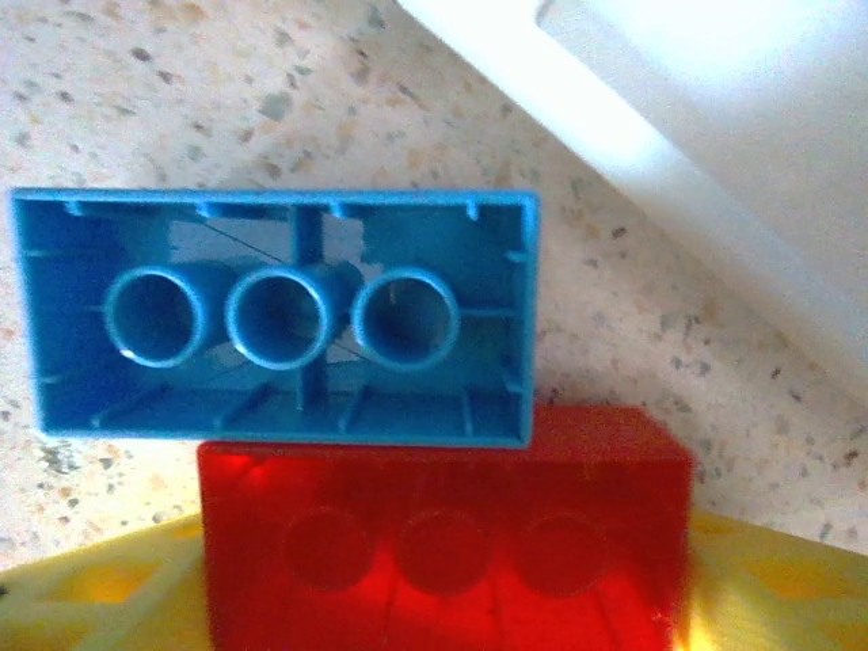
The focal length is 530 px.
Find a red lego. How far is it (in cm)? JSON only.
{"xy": [549, 545], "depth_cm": 6.6}
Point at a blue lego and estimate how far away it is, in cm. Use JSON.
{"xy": [263, 281], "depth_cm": 7.1}
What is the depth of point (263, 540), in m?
0.07
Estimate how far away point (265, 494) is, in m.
0.07
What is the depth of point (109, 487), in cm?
9.5
